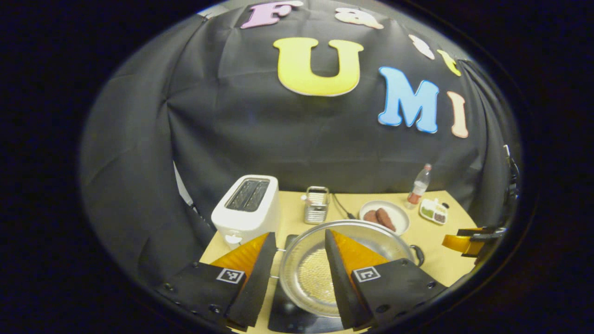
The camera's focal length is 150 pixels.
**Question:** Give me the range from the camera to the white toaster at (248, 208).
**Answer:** Around 315 mm.

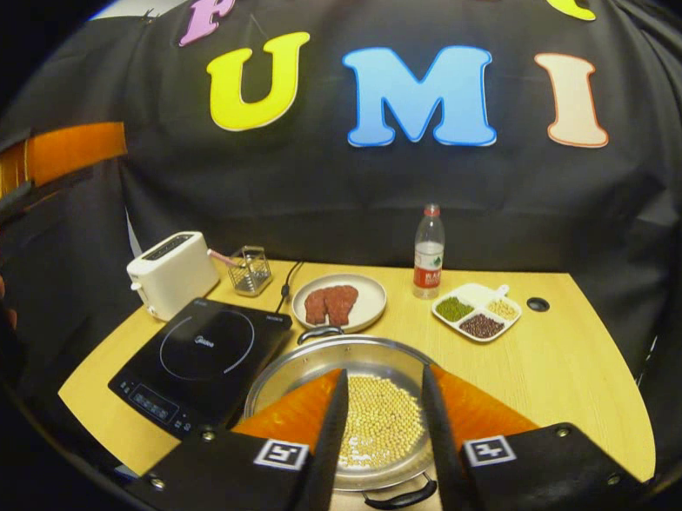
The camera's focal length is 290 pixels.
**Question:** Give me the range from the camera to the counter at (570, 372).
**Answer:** Around 315 mm.

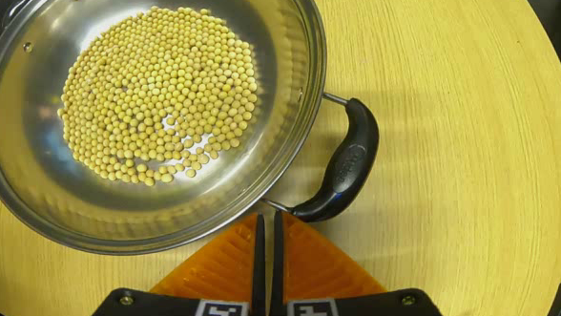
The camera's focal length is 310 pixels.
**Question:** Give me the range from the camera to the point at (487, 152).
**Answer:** Around 226 mm.

